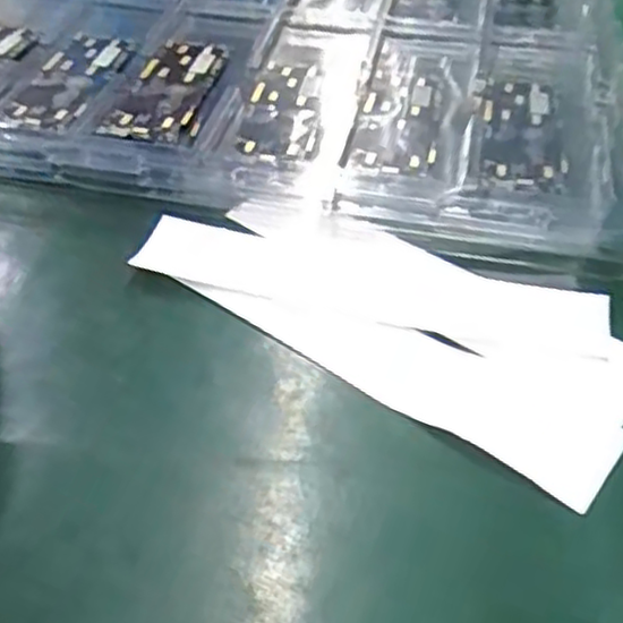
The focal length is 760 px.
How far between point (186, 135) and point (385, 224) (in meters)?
0.127

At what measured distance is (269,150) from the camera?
42.7 cm

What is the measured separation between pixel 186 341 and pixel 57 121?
17.3 centimetres

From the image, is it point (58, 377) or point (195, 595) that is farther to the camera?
point (58, 377)

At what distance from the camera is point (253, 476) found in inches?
11.04

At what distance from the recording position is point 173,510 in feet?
0.884

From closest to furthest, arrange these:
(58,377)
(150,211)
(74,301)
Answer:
(58,377) < (74,301) < (150,211)

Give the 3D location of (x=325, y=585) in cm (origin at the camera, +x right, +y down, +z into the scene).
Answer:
(0.5, 9.3, 25.2)

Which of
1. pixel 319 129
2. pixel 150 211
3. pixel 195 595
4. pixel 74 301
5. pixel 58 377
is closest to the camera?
pixel 195 595

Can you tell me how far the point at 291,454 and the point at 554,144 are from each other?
25.2 cm

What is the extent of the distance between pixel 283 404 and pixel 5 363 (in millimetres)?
122

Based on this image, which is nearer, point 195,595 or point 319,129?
point 195,595

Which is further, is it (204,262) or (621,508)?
(204,262)

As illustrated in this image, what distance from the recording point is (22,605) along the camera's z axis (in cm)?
23.9

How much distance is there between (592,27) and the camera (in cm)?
51.4

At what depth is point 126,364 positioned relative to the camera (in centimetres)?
32.3

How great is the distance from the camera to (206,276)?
36.3cm

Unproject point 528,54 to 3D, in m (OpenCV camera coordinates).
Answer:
(0.138, -0.163, 0.515)

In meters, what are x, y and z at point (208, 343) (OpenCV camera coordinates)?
(-0.045, 0.015, 0.334)

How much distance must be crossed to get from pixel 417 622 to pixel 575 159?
0.908 ft

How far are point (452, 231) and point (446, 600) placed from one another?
0.615 feet

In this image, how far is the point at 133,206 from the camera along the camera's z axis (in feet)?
1.301

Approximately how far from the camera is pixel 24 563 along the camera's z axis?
0.251 meters
